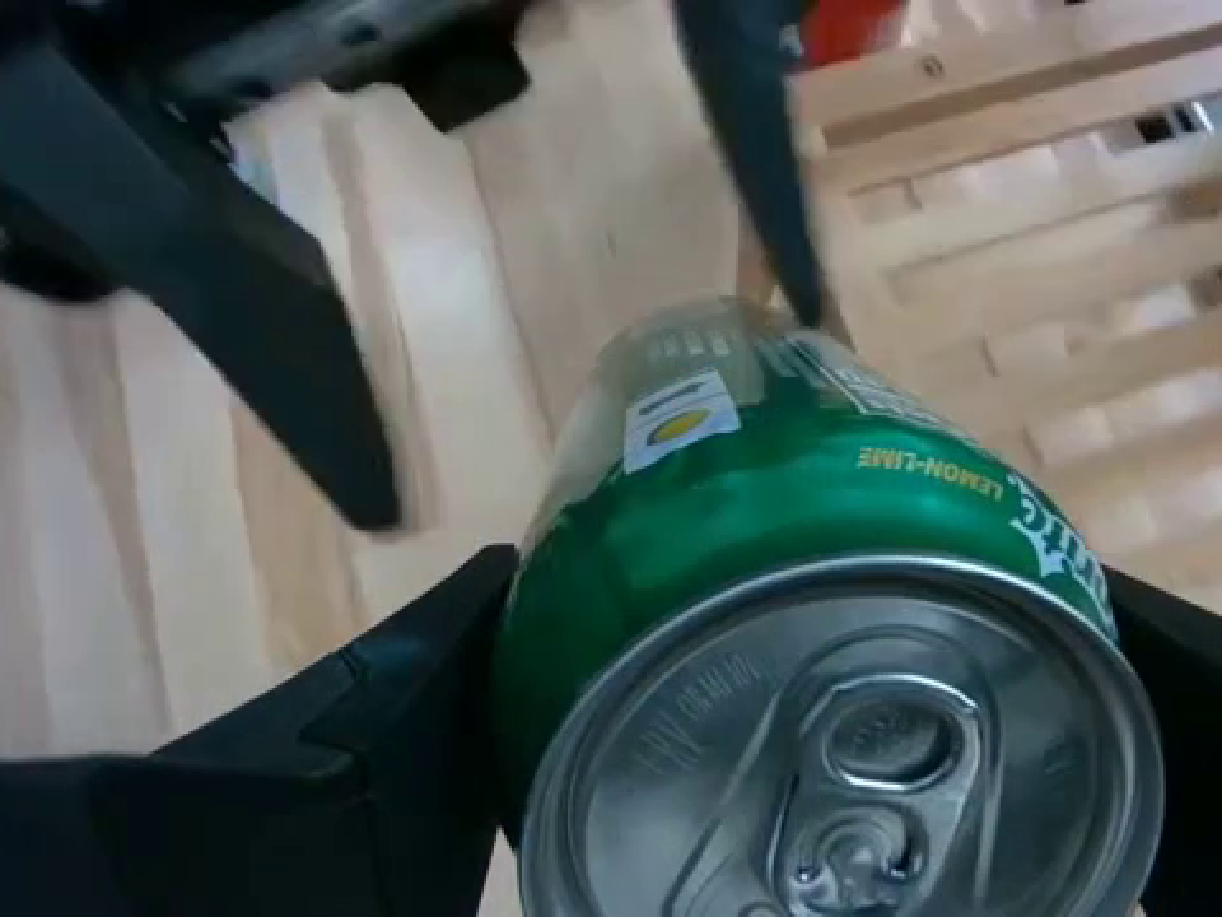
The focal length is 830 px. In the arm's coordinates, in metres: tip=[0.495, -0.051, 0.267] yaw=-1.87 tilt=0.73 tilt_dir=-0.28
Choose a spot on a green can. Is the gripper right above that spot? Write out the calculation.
Green can: pixel (813, 587)
Going straight down, the gripper lands at: (814, 591)
Gap right in the image: about -0.003 m
Gap up in the image: about -0.009 m
Image right, in the arm's axes = (cos(yaw), sin(yaw)) = (cos(-1.87), sin(-1.87)) = (-0.295, -0.956)
Image up, in the arm's axes = (-sin(yaw), cos(yaw)) = (0.956, -0.295)
Move = gap right * image right + gap up * image up = -0.003 * (-0.295, -0.956) + (-0.009) * (0.956, -0.295) = (-0.008, 0.006) m
Target = tip + move = (0.495, -0.051) + (-0.008, 0.006) = (0.487, -0.045) m
Length of the move = sqrt((-0.008)^2 + 0.006^2) = 0.010 m
Lined up (within 0.02 m)? 0.010 < 0.02, so yes
